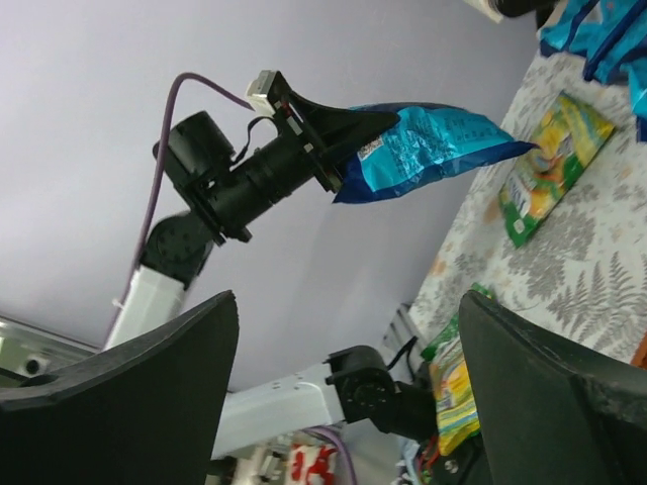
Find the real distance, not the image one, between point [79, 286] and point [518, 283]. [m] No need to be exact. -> It comes to 0.73 m.
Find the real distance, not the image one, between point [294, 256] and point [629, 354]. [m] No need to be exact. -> It comes to 0.57 m.
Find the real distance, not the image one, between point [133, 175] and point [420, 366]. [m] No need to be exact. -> It comes to 0.56 m.
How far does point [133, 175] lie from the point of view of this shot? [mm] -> The depth is 759 mm.
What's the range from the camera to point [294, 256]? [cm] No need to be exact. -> Approximately 80 cm.
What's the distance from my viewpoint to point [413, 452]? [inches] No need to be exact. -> Close to 22 in.
